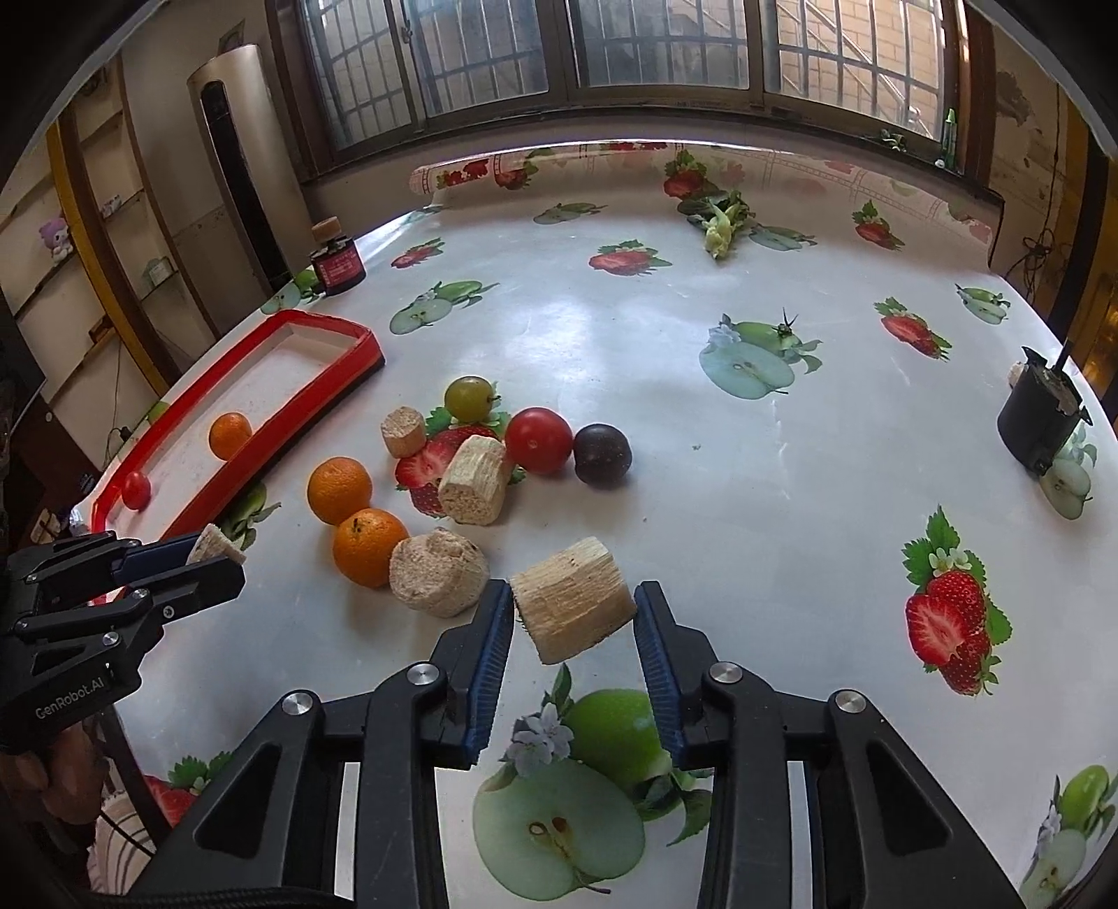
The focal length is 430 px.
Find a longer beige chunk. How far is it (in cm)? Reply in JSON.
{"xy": [572, 600], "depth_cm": 11.0}
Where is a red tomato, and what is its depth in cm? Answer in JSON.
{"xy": [537, 437], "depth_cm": 18.9}
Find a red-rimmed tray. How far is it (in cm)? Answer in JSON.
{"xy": [207, 490], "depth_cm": 19.6}
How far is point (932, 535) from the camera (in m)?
0.156
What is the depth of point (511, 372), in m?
0.264
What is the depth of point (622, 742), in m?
0.130
